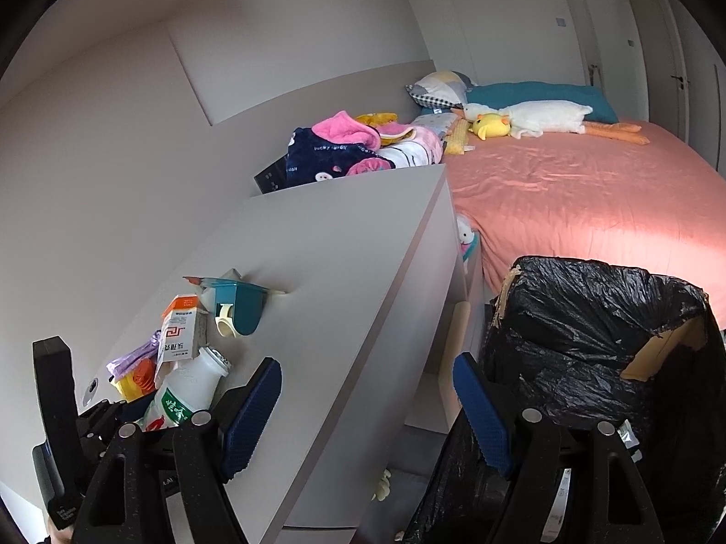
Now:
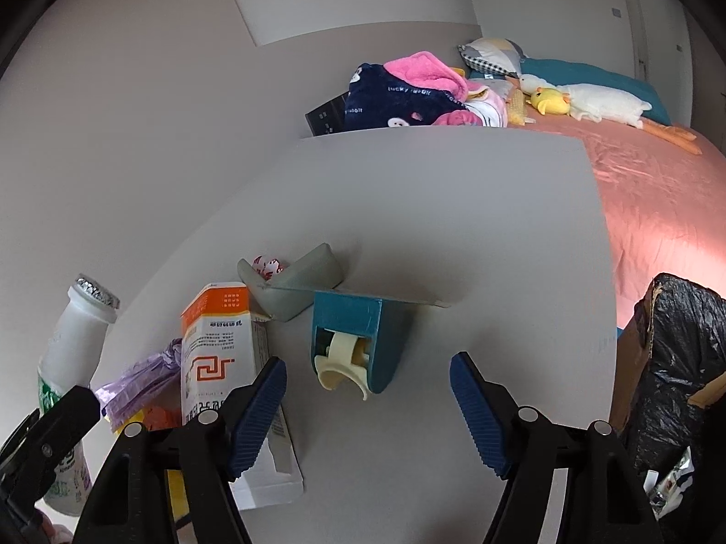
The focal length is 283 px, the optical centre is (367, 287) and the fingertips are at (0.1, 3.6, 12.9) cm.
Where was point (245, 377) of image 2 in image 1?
[189, 335]
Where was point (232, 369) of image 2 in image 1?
[183, 332]
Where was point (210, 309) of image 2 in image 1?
[176, 307]
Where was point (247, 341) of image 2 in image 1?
[192, 320]
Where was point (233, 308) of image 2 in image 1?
[188, 306]
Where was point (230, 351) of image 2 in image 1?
[183, 324]
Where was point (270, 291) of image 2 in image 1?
[204, 294]
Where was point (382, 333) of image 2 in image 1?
[237, 301]
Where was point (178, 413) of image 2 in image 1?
[156, 363]
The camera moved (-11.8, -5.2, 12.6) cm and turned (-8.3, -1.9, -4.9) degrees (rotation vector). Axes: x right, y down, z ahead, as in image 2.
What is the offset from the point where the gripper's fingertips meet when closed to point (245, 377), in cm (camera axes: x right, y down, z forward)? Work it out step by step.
Same point in image 1: (189, 335)
Lens distortion: noticeable, but triangulation still works here
Without the rotation = (189, 335) rotated by (8.3, 1.9, 4.9) degrees = (202, 279)
Disparity in y = 279 - 377 = -98 px
Pixels from centre = 279 - 287 = -8 px
Depth = (focal length * move down - pixels from centre * move ahead) / disparity = (283 * (-5.2) - (-8) * 12.6) / (-98) = (-1471.6 - (-100.8)) / (-98) = -1370.8 / (-98) = 14.0 cm
Right of the camera ≈ -6.8 cm
Down from the camera ≈ 5.0 cm
Offset = (right, down, depth) - fingertips = (-6.8, 5.0, 14.0) - (0.1, 3.6, 12.9) = (-6.9, 1.4, 1.1) cm
If I closed now, would that point be between the fingertips? no
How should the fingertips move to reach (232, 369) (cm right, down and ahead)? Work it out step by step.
Same point in image 1: (183, 332)
Lens distortion: noticeable, but triangulation still works here
Without the rotation = (183, 332) rotated by (8.3, 1.9, 4.9) degrees = (196, 275)
Disparity in y = 275 - 369 = -94 px
Pixels from centre = 275 - 287 = -12 px
Depth = (focal length * move down - pixels from centre * move ahead) / disparity = (283 * (-5.2) - (-12) * 12.6) / (-94) = (-1471.6 - (-151.2)) / (-94) = -1320.4 / (-94) = 14.0 cm
Right of the camera ≈ -7.5 cm
Down from the camera ≈ 4.6 cm
Offset = (right, down, depth) - fingertips = (-7.5, 4.6, 14.0) - (0.1, 3.6, 12.9) = (-7.6, 1.0, 1.1) cm
If I closed now, would that point be between the fingertips? no
